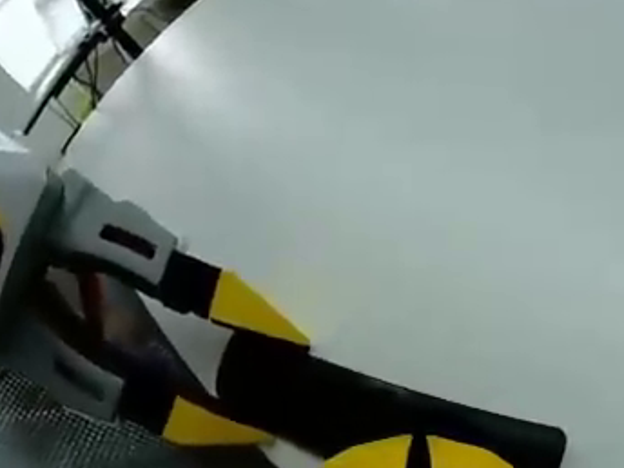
(1) Say how far pixel <347, 240> is from the white table at pixel <594, 149>. Give it in cm. Roughly is fine. Format: JSON
Solution: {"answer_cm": 13}
(2) Say how far the remote control at pixel <374, 412> is from pixel <548, 336>. Give it in cm. Roughly is fine. Format: JSON
Solution: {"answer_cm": 7}
(3) Say how far pixel <603, 39> is from pixel <184, 403>. Give it in cm. Roughly is fine. Format: JSON
Solution: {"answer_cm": 31}
(4) Say how far pixel <519, 389> is from pixel <240, 314>. Give it in cm. Roughly is fine. Format: JSON
Solution: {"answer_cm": 12}
(5) For this image, determine the depth of the remote control at pixel <374, 412>. Give it in cm. Roughly is fine. Format: JSON
Solution: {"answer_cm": 13}
(6) Which is farther from the spot the photo was taken from, pixel <220, 24> or the white table at pixel <594, 149>? Format: JSON
Solution: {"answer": "pixel <220, 24>"}
(7) Give the depth of pixel <603, 39> relative to the camera. Give it in cm. Roughly is fine. Format: JSON
Solution: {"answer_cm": 17}
